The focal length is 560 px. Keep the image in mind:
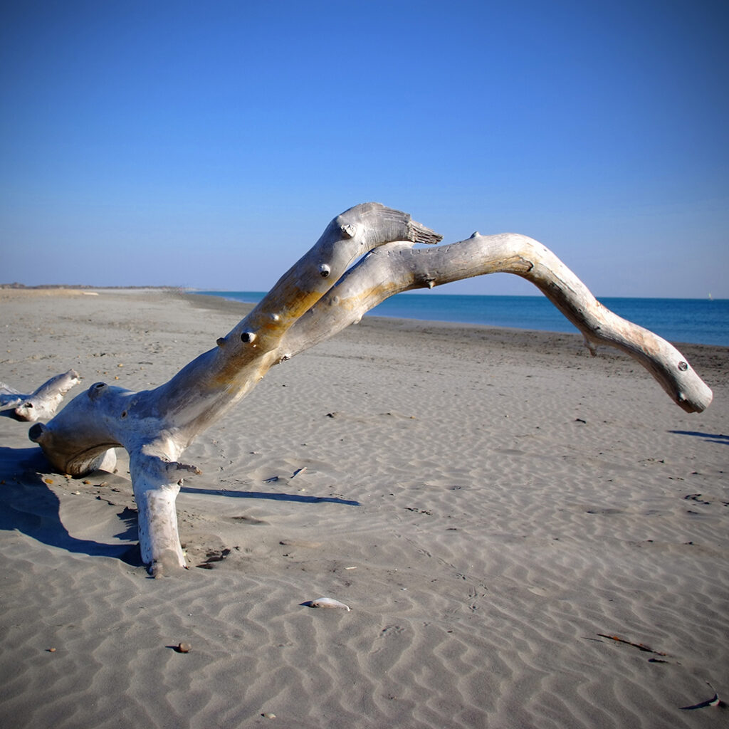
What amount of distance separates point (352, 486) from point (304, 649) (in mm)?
3062

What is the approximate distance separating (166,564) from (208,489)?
193cm

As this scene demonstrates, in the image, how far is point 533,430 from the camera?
348 inches

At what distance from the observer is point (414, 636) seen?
3076 millimetres

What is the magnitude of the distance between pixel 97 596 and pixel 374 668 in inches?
64.7

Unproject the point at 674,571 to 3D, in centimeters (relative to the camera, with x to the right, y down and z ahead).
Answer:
(245, 164, 442)

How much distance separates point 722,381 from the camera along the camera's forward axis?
50.3ft

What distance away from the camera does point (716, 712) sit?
274cm

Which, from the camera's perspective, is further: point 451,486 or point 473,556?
point 451,486

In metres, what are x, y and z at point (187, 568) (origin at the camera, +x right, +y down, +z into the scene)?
(-1.14, 1.32, 3.61)

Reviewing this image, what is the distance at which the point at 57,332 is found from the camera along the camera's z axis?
694 inches

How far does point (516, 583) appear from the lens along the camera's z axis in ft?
13.1

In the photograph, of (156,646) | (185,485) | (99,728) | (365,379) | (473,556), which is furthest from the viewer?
(365,379)

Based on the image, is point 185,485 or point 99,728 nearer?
point 99,728

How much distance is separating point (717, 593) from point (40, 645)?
4.42 meters

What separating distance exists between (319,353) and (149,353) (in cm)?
476

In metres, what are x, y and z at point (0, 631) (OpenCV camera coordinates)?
(-1.83, 1.34, 2.82)

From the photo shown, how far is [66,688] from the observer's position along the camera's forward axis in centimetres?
245

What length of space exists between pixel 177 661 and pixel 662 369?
4.42 meters

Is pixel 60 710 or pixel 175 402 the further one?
pixel 175 402

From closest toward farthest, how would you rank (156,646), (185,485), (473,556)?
1. (156,646)
2. (473,556)
3. (185,485)

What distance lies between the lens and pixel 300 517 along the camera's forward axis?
4902 mm

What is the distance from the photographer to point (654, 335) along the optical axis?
504 cm
